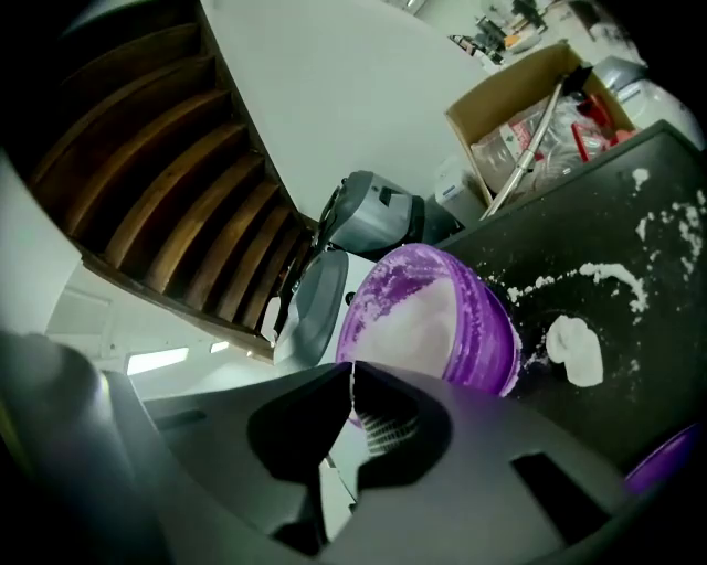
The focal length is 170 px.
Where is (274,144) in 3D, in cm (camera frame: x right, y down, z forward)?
(-57.5, -99.7, 95.4)

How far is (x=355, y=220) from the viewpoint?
0.83 metres

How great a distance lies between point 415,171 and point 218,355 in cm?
508.6

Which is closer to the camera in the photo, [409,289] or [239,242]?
[409,289]

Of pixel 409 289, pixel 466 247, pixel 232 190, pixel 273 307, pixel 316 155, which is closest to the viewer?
pixel 409 289

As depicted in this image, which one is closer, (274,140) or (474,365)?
(474,365)

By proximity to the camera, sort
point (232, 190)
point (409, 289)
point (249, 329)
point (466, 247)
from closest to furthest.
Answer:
point (409, 289) < point (466, 247) < point (232, 190) < point (249, 329)

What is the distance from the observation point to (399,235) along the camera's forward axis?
87.0cm

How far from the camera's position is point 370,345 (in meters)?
0.21

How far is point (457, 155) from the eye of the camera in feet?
2.22

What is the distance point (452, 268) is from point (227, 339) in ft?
5.58

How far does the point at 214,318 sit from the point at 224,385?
3.00 metres

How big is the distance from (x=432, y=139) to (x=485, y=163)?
18.15 inches

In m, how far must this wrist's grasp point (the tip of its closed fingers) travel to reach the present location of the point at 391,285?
0.13

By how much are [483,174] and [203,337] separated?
4.58m

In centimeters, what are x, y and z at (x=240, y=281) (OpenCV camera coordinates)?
(-88.6, 1.5, 116.8)

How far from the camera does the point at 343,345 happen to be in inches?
7.95

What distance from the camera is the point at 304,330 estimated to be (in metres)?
0.42

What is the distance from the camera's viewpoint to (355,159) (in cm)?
97.8

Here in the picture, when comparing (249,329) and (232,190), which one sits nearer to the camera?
(232,190)

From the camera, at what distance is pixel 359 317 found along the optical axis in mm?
222

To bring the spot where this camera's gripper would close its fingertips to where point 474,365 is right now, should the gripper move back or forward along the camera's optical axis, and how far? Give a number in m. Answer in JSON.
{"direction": "back", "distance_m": 0.036}

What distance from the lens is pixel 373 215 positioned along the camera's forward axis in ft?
2.74

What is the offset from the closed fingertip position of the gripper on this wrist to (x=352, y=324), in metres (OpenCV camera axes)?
(0.007, 0.007, 0.111)

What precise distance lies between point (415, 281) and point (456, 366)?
14.1 cm

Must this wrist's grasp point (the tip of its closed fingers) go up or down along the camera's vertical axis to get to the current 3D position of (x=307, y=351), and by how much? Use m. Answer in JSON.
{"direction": "down", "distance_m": 0.135}

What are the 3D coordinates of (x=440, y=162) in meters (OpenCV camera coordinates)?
(0.547, -0.739, 0.853)
